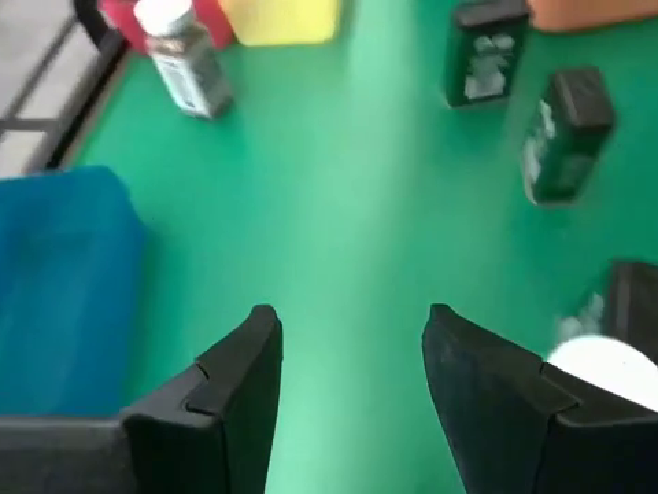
Estimate the distance between the camera and the spot at (442, 251).
A) 8.1 inches B) 13.4 inches
Answer:
B)
Give me the depth of the spot at (580, 115).
A) 11.2 inches B) 3.4 inches C) 20.5 inches D) 6.1 inches
Answer:
A)
How far from the camera would you say the spot at (55, 350) is?
A) 7.9 inches B) 4.7 inches C) 22.0 inches D) 13.2 inches
Answer:
D)
what depth is the spot at (374, 421) at
A) 11.2 inches B) 15.9 inches
Answer:
A)
What's the camera's distance to the spot at (226, 198)?
A) 15.4 inches B) 2.3 inches C) 8.2 inches D) 4.3 inches
Answer:
A)
Say the depth of the spot at (390, 170).
A) 28.5 inches B) 15.1 inches
Answer:
B)
From this vantage point, how far off is the spot at (159, 176)?
A) 7.5 inches B) 16.3 inches
Answer:
B)
